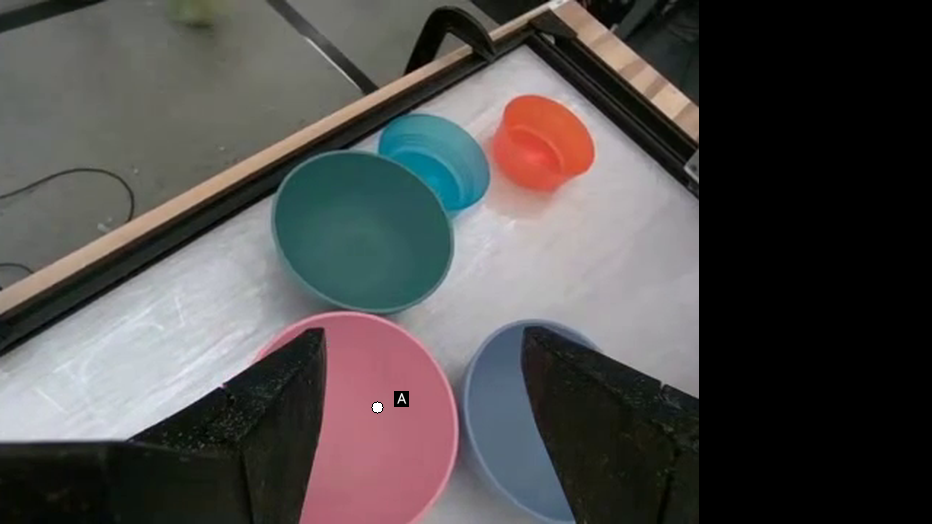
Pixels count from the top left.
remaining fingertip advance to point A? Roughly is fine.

roughly 21 cm

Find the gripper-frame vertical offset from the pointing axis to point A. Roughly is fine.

down: 18 cm

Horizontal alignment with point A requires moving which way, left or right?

left

